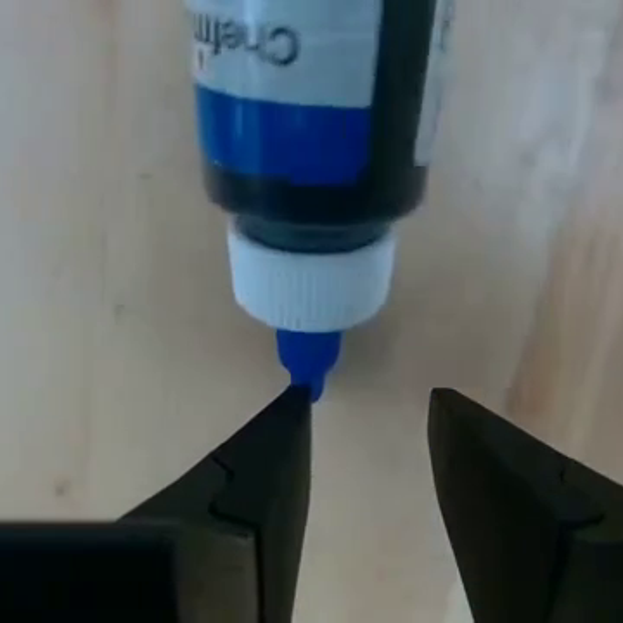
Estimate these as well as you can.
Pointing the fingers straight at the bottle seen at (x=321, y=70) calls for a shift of 0.010 m left and 0.060 m up.
